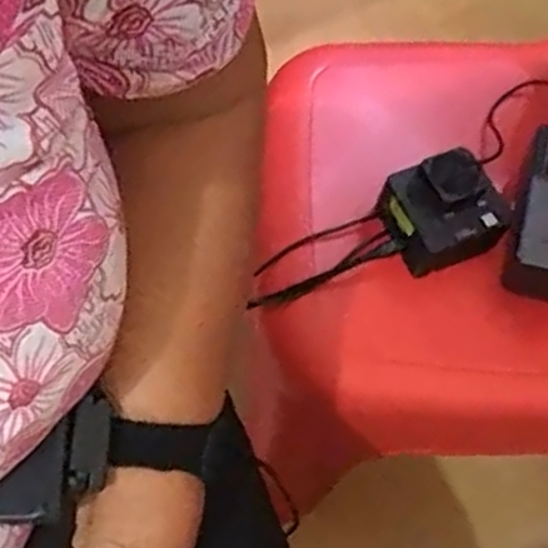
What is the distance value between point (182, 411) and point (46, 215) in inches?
4.57

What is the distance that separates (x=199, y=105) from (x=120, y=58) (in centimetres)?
7.6

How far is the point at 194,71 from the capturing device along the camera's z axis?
283mm

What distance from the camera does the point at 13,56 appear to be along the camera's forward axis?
199 millimetres

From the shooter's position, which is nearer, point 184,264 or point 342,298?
point 184,264

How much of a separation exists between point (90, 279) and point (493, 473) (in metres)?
0.69

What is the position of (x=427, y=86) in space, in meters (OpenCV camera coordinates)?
(0.130, -0.159, 0.680)

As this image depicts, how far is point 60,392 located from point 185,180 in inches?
4.23

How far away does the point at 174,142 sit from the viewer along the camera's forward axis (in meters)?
0.32

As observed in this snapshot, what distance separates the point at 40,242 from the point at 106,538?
0.14 meters

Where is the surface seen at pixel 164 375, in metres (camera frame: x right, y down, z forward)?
(-0.043, 0.040, 0.315)

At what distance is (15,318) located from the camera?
22.7cm

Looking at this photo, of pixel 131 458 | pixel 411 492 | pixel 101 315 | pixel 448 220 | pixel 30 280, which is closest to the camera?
pixel 30 280

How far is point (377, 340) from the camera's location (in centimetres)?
58.4

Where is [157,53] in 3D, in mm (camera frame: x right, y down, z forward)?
(-37, -70, 255)

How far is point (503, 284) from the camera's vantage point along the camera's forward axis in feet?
1.96

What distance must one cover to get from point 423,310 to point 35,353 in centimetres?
40.3

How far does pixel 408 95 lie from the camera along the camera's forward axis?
0.67m

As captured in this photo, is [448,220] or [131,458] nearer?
[131,458]

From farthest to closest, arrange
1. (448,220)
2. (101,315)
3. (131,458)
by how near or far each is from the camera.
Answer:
(448,220)
(131,458)
(101,315)

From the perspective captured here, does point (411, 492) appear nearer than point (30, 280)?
No

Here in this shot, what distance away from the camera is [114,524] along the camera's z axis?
1.008ft

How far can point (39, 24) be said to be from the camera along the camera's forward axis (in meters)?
0.20
